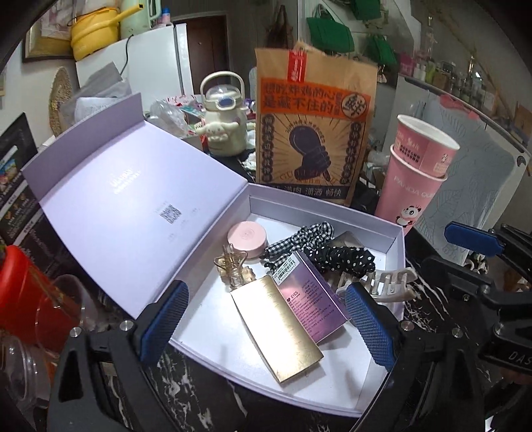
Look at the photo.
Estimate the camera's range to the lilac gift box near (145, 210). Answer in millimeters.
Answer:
About 202mm.
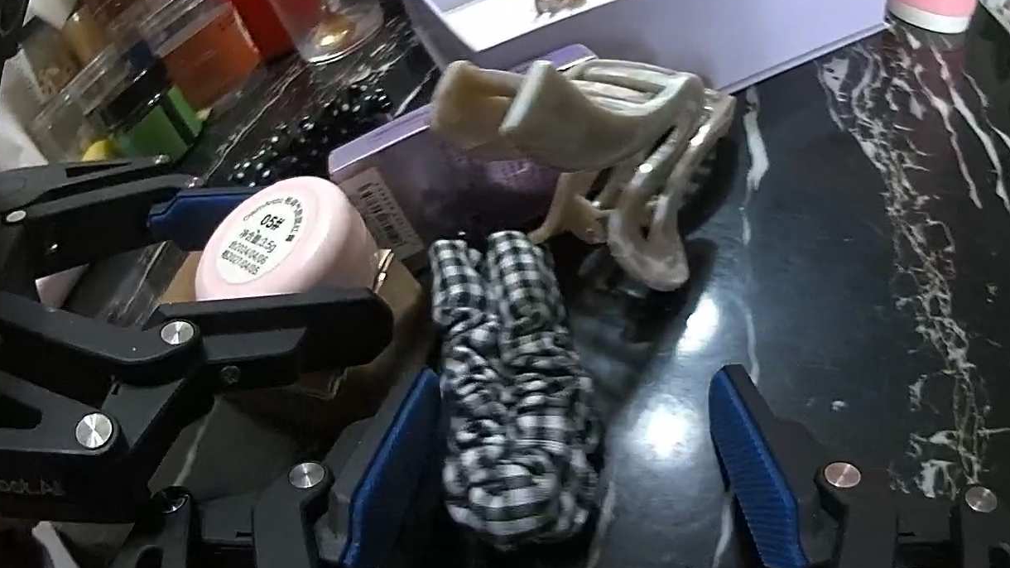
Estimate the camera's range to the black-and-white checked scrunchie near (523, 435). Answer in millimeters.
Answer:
About 102mm.
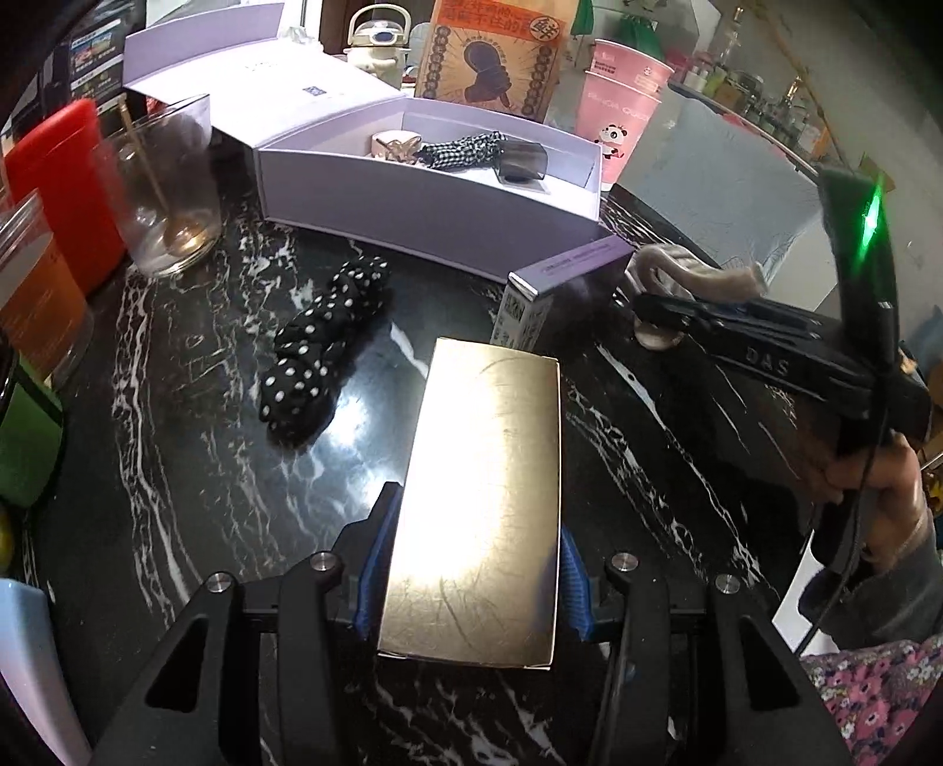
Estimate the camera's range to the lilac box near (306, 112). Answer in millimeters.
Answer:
About 201mm.
